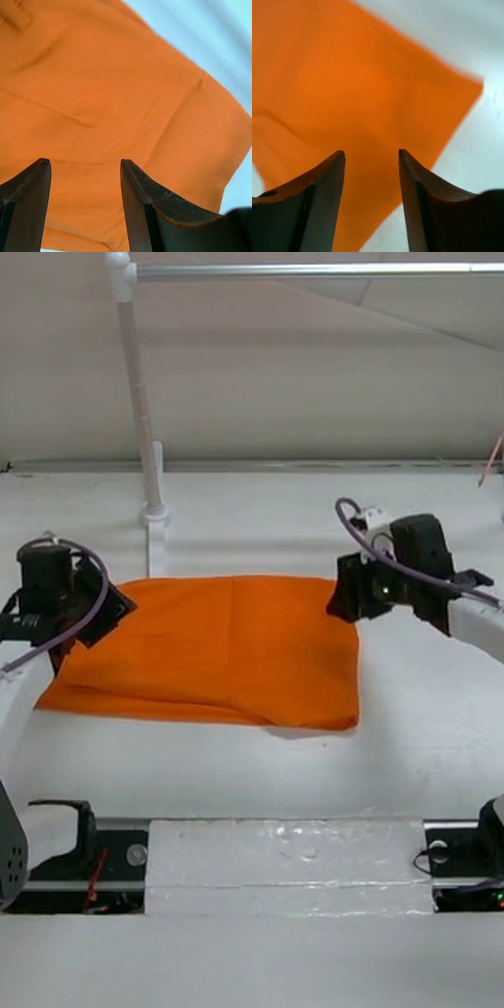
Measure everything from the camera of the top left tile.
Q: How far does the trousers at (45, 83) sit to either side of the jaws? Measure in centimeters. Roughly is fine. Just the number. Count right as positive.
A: -4
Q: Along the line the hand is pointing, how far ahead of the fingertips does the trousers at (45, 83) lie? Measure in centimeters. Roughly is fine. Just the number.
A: 9
